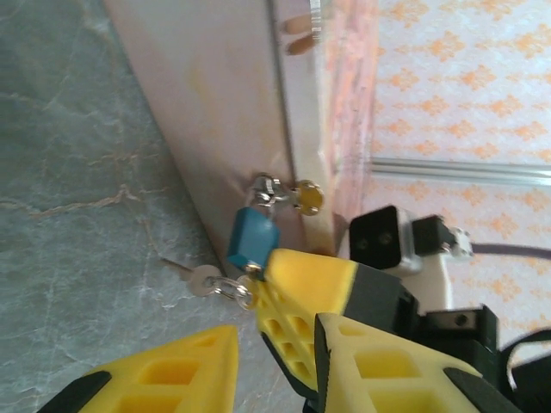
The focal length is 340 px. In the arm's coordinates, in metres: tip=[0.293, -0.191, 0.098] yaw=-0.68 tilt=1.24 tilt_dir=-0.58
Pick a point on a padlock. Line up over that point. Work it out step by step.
Padlock: pixel (252, 241)
Where the gripper would land: (47, 278)
Gap right in the image ≈ 0.049 m
Gap up in the image ≈ 0.002 m
Image right, in the arm's axes = (cos(yaw), sin(yaw)) = (cos(-0.68), sin(-0.68)) = (0.778, -0.629)
Image up, in the arm's axes = (-sin(yaw), cos(yaw)) = (0.629, 0.778)
Move = gap right · image right + gap up · image up = 0.049 · (0.778, -0.629) + 0.002 · (0.629, 0.778) = (0.039, -0.029) m
Target = tip + move = (0.293, -0.191) + (0.039, -0.029) = (0.332, -0.220) m
Distance to move = √(0.039² + (-0.029)²) = 0.049 m
Lined up before the move (within 0.02 m)? 0.049 ≥ 0.02, so no
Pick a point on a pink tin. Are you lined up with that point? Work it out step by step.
Pink tin: pixel (215, 103)
Where the gripper would land: (47, 278)
Gap right in the image ≈ 0.064 m
Gap up in the image ≈ 0.057 m
Image right, in the arm's axes = (cos(yaw), sin(yaw)) = (cos(-0.68), sin(-0.68)) = (0.778, -0.629)
Image up, in the arm's axes = (-sin(yaw), cos(yaw)) = (0.629, 0.778)
Move = gap right · image right + gap up · image up = 0.064 · (0.778, -0.629) + 0.057 · (0.629, 0.778) = (0.086, 0.004) m
Target = tip + move = (0.293, -0.191) + (0.086, 0.004) = (0.379, -0.187) m
Distance to move = √(0.086² + 0.004²) = 0.086 m
Lined up (within 0.02 m)? 0.086 ≥ 0.02, so no
